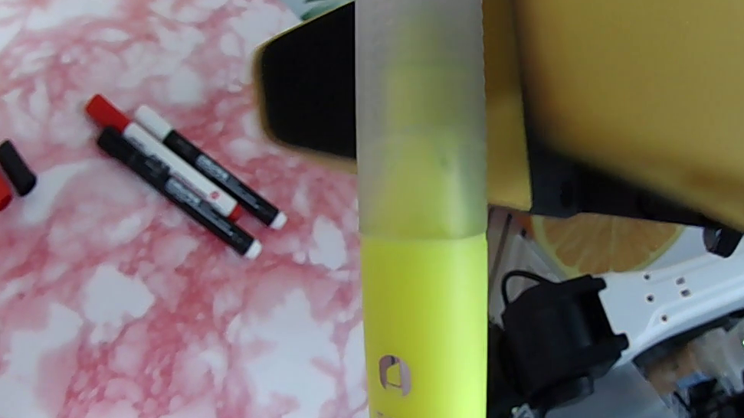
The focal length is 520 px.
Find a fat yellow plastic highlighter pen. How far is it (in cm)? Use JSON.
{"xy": [417, 9], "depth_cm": 4.9}
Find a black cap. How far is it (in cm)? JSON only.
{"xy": [14, 168], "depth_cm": 22.6}
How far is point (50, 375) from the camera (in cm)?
20.9
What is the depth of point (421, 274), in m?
0.05
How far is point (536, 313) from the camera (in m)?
0.36
